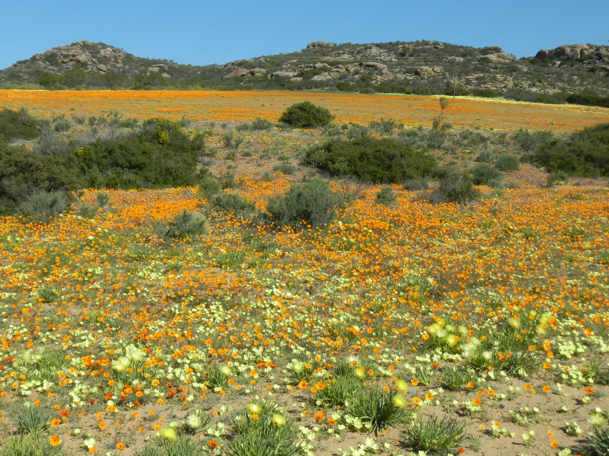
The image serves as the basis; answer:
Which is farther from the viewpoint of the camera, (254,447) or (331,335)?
(331,335)

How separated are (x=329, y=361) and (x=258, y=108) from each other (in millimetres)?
38508

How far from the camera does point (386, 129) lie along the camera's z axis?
96.9 ft

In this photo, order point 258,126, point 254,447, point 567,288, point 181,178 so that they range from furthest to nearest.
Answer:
point 258,126 → point 181,178 → point 567,288 → point 254,447

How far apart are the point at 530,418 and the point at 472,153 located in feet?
73.4

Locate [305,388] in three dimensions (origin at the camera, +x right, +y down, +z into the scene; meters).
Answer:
(0.01, 1.56, 4.59)

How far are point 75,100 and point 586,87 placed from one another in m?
70.0

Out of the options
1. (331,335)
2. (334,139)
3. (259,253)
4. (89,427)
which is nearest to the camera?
(89,427)

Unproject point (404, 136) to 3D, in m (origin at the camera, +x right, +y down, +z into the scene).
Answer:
(5.98, -5.49, 27.82)

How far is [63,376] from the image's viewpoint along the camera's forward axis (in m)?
4.54

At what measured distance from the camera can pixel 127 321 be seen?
6.33 metres

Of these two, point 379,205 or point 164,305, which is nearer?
point 164,305

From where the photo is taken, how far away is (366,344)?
18.2 feet

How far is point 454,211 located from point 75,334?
32.6 feet

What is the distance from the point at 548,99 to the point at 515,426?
65505 millimetres

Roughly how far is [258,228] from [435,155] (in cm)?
1565

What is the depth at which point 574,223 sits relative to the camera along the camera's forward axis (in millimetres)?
11356

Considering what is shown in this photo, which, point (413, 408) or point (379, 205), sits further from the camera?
point (379, 205)

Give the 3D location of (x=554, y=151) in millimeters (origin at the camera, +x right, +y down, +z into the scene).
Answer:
(12549, -3829, 23007)

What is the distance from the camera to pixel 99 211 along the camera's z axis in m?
12.3

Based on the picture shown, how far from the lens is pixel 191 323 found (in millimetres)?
6277

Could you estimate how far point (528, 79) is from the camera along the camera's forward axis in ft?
248

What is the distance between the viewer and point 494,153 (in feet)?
80.5
